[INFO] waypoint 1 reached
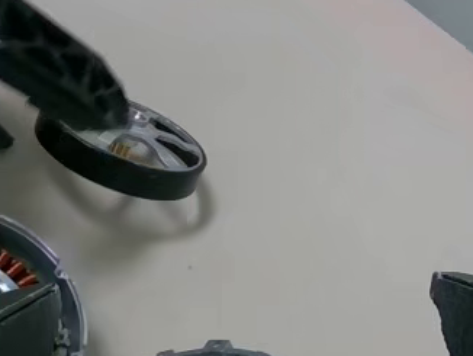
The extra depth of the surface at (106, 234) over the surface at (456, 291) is 5.8 inches.
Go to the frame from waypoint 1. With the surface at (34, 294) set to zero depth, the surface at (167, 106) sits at 9.3 inches.
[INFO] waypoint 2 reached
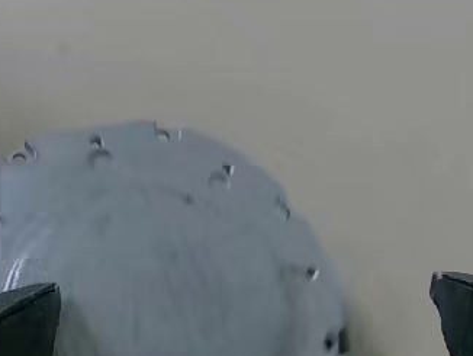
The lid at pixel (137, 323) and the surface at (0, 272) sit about 1.0 inches from each other.
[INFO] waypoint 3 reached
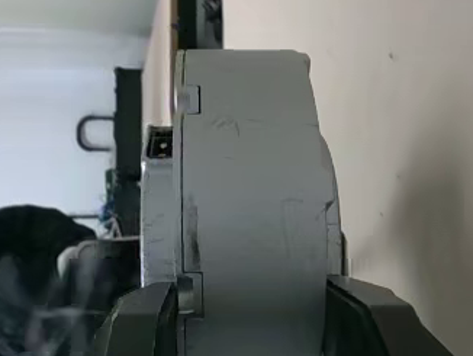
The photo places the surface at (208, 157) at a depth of 4.0 inches.
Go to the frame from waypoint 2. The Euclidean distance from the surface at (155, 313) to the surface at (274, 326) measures 0.9 inches.
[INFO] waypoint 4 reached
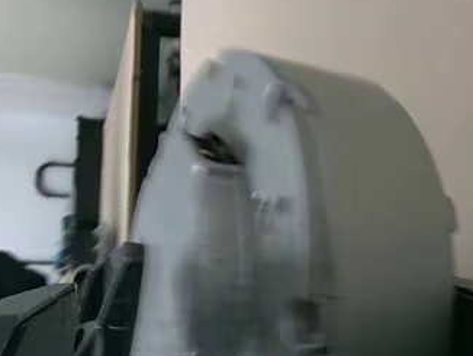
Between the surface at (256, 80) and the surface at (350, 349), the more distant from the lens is the surface at (256, 80).
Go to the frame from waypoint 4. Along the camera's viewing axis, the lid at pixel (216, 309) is 3.5 inches out.
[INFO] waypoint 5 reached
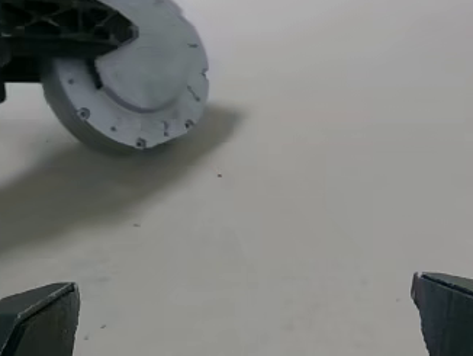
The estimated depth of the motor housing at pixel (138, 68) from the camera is 11.7 inches.
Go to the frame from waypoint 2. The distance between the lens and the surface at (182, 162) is 4.5 inches.
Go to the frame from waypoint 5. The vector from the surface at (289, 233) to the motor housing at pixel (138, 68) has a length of 4.5 inches.
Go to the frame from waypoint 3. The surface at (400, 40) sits 9.7 inches from the camera.
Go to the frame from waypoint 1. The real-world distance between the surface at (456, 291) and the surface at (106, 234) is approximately 6.9 inches.
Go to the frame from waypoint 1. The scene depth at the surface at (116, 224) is 9.9 inches.
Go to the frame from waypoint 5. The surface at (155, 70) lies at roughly 12.0 inches from the camera.
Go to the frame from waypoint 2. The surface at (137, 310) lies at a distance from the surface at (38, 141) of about 1.6 inches.
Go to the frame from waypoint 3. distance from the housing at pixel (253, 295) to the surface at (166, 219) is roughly 0.9 inches
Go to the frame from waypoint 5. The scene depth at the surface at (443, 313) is 3.7 inches.
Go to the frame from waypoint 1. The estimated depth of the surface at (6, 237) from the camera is 7.7 inches.
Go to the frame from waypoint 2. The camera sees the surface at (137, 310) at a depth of 3.9 inches.
